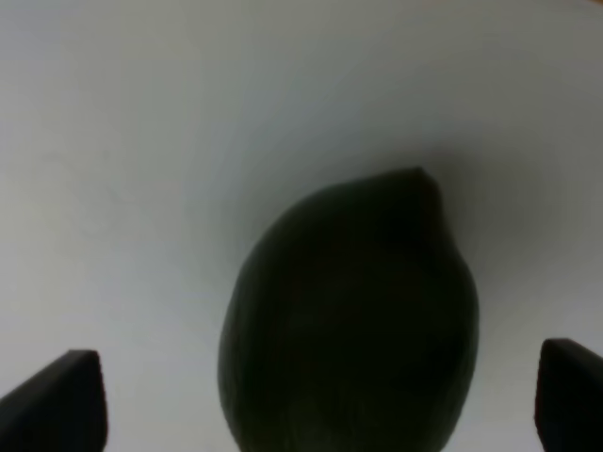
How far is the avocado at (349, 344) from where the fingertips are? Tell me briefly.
Distance is 0.5in.

